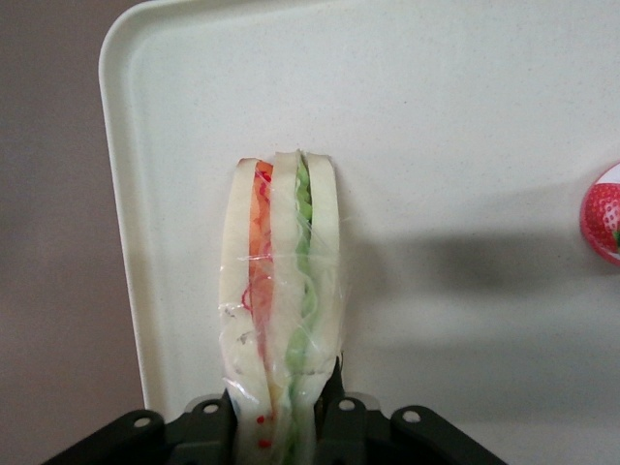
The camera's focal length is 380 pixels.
<question>In this image, is the spot at pixel (192, 445) over 50 mm away from the camera? (yes/no)</question>
<answer>yes</answer>
<question>How much distance separates the camera from the spot at pixel (192, 77)?</question>
<answer>roughly 195 mm</answer>
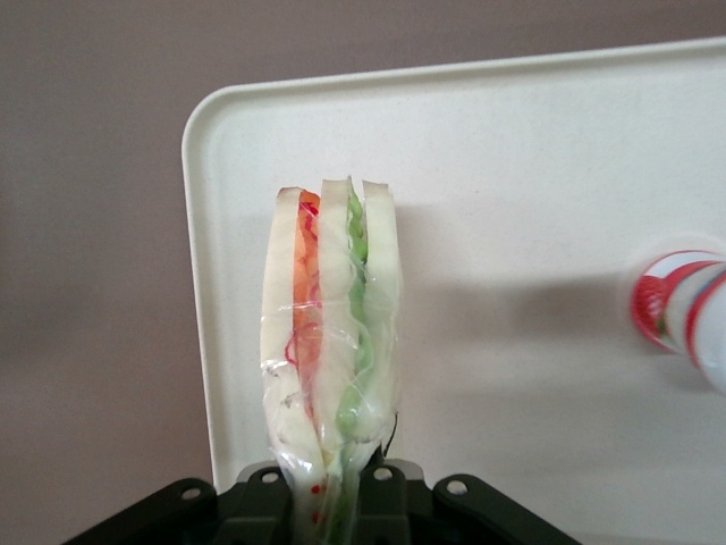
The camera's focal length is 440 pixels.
<question>In this image, is the spot at pixel (371, 109) over 140 mm away from the camera? (yes/no)</question>
<answer>yes</answer>
<question>How much distance separates the camera from the spot at pixel (481, 380)?</question>
<answer>roughly 234 mm</answer>
